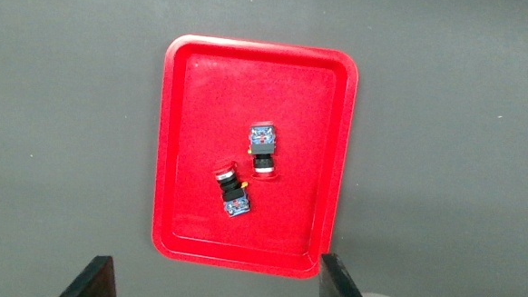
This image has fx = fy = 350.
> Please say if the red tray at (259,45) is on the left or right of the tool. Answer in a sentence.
To grasp the red tray at (259,45), the jaws have to slide right.
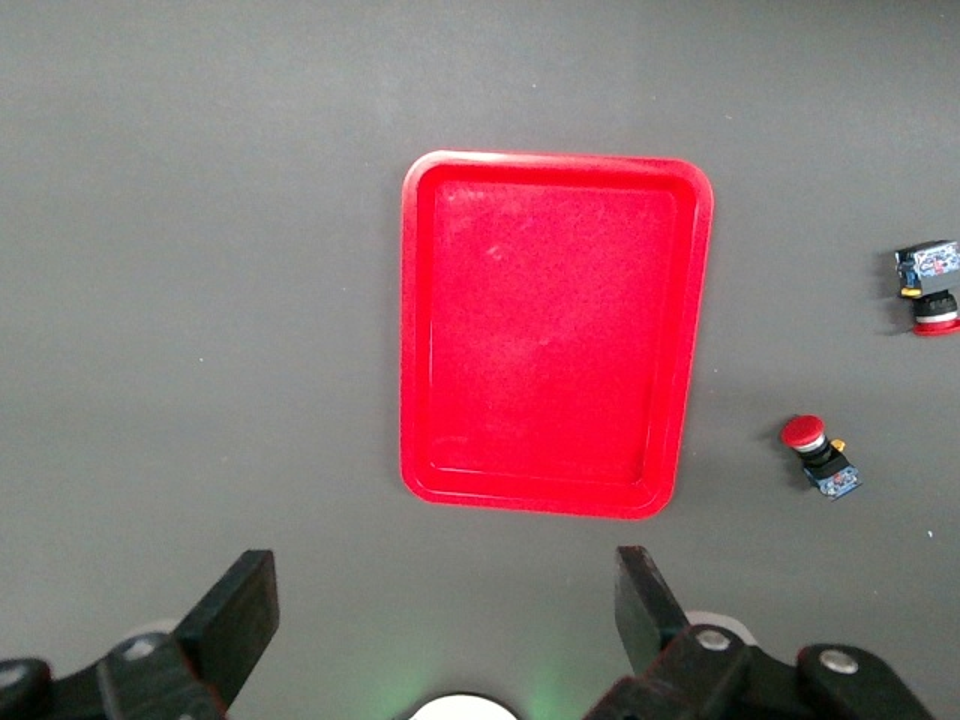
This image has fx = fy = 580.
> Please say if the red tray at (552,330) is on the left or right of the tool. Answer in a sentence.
To grasp the red tray at (552,330), the jaws have to slide right.
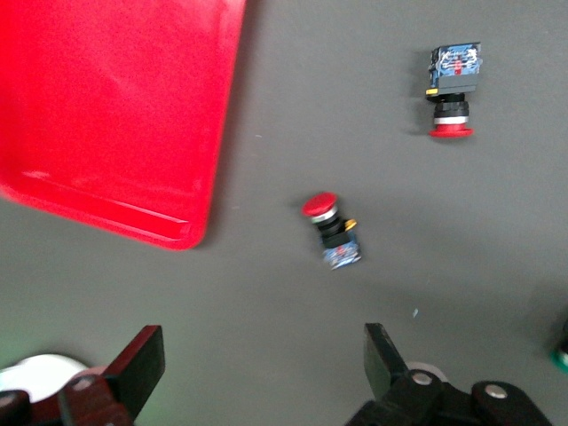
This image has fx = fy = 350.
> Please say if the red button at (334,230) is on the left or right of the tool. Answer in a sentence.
To grasp the red button at (334,230), the jaws have to slide right.
